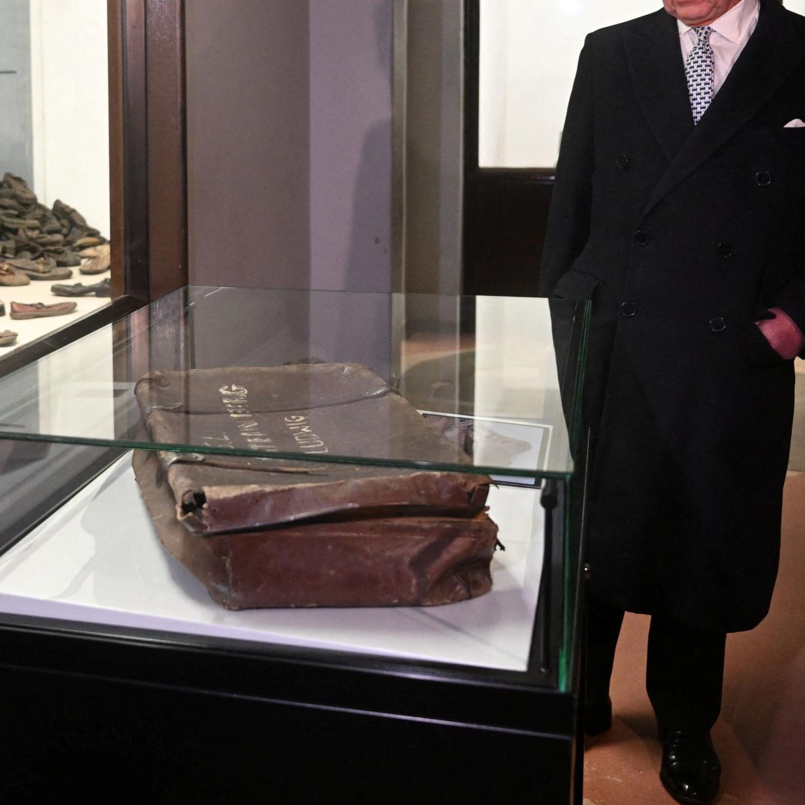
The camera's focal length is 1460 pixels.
the leather suitcase at (308, 501) camera depth: 1.86 metres.
range the glass display case at (254, 535) to the white display platform at (170, 598): 0.17 metres.
the white display platform at (170, 598) distance from viewpoint: 1.97 metres.
straight-line distance the leather suitcase at (308, 501) to the black pedestal base at (216, 725): 0.32 metres.
depth of the glass display case at (254, 535): 1.89 metres.
point (326, 509) distance to camera: 1.86 metres.
viewer distance to the black pedestal base at (216, 725): 1.90 metres.
